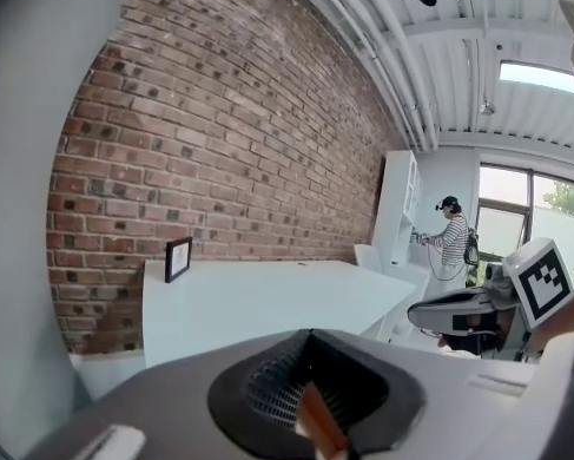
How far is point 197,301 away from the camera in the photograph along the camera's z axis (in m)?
0.400

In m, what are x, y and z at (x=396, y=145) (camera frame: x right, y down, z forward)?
(1.437, -1.175, 2.030)

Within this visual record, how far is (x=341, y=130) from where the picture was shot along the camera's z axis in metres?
1.201

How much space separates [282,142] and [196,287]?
2.559ft

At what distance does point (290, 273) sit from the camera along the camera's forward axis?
0.803 m

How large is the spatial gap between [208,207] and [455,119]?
3.424 m

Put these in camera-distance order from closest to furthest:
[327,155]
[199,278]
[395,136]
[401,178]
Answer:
[199,278], [327,155], [401,178], [395,136]

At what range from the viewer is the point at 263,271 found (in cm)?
74.6

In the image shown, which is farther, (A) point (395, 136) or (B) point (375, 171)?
(A) point (395, 136)

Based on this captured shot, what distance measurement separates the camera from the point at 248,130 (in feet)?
2.494

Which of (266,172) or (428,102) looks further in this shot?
(428,102)

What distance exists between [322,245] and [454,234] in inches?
67.20

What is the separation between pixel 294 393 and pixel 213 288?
0.475 m

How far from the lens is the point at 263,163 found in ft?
2.771

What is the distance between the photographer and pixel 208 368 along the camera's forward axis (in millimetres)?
61

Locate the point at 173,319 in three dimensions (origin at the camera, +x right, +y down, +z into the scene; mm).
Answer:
(-230, 171, 306)

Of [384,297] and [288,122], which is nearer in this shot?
[384,297]

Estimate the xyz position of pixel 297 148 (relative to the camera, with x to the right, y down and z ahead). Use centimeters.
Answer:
(5.2, -46.4, 96.8)

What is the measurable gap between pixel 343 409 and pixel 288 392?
3.1 centimetres

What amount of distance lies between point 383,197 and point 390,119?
3.624 feet

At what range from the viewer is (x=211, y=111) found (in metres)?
0.642

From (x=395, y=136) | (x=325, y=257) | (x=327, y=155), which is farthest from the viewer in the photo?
(x=395, y=136)

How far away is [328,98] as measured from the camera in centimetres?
105.9
